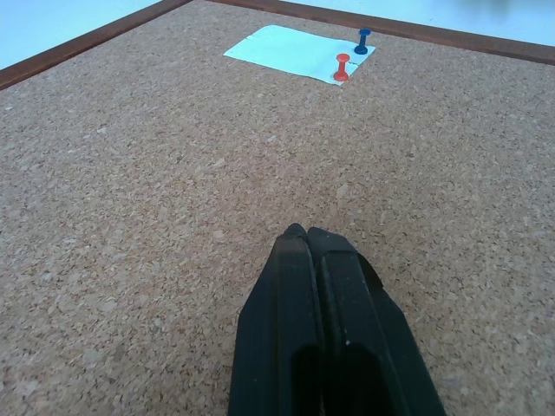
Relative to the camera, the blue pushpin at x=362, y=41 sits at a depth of 19.4 cm.
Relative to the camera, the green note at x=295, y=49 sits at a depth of 20.2 cm.
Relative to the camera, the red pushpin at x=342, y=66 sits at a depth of 17.5 cm.
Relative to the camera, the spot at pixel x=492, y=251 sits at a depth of 10.6 cm.
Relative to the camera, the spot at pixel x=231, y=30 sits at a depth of 22.5 cm.
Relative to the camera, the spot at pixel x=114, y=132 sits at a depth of 15.2 cm.
